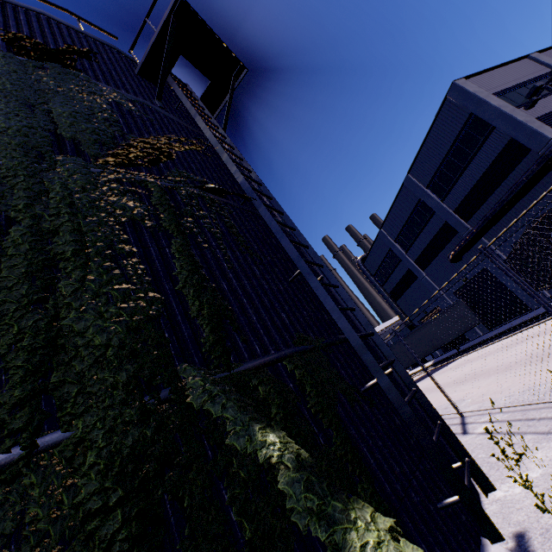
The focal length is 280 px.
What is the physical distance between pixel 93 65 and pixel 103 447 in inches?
296

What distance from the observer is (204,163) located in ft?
19.2

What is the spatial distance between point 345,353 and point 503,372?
10.5 m

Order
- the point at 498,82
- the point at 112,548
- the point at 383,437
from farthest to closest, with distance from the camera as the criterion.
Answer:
1. the point at 498,82
2. the point at 383,437
3. the point at 112,548

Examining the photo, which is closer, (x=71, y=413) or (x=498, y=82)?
(x=71, y=413)

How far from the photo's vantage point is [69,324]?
219 cm

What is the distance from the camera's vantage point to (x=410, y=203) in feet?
91.0

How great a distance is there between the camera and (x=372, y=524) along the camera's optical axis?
128 cm

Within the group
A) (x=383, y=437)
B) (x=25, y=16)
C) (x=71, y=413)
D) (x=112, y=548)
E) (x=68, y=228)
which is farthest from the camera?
(x=25, y=16)

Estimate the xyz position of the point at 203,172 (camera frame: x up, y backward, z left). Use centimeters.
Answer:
(206, -547, 144)

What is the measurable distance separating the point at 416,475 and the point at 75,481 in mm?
3489

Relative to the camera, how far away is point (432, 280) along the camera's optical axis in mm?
29484

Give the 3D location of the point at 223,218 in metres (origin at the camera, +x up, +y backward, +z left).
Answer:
(0.95, -4.56, 0.86)

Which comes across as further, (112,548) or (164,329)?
(164,329)

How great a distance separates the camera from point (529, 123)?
662 inches

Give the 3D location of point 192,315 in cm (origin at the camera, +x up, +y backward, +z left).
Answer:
(-41, -291, 88)

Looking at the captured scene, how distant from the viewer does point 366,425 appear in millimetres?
3326

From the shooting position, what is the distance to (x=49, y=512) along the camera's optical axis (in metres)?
1.58

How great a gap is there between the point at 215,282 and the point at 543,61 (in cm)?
3152

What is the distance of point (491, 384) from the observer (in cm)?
1020

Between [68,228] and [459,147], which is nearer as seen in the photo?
[68,228]

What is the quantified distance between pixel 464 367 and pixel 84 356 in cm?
2025

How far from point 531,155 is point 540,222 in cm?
1217
